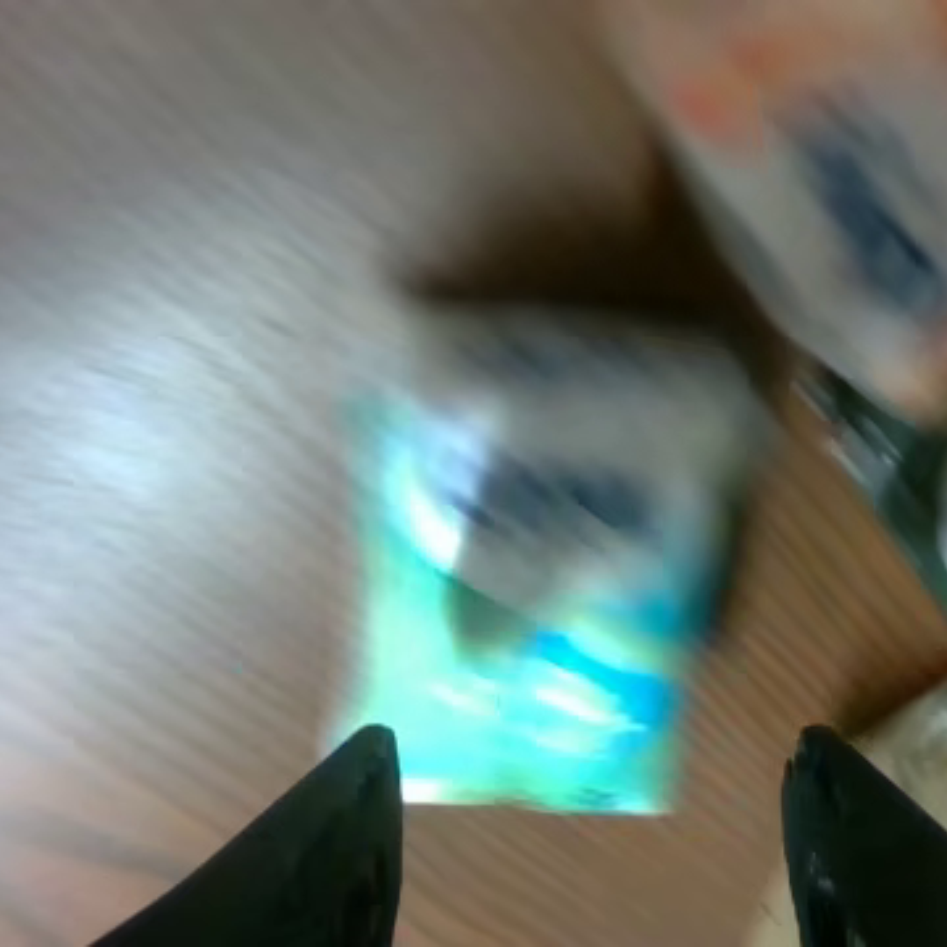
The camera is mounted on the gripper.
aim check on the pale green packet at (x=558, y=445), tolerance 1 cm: nope
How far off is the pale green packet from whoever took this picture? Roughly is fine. Close to 12 cm.
